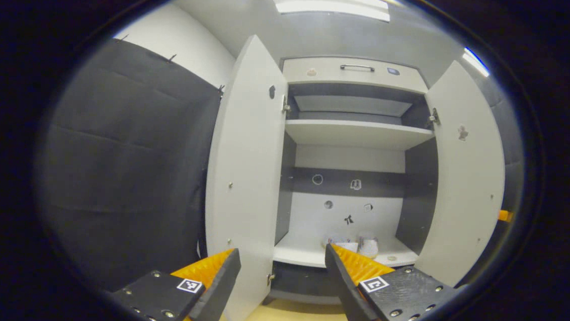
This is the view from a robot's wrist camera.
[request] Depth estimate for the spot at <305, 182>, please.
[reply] 25.6 in.
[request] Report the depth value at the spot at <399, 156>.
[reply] 22.9 in.
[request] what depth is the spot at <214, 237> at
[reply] 7.1 in.
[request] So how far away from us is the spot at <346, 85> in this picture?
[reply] 19.1 in.
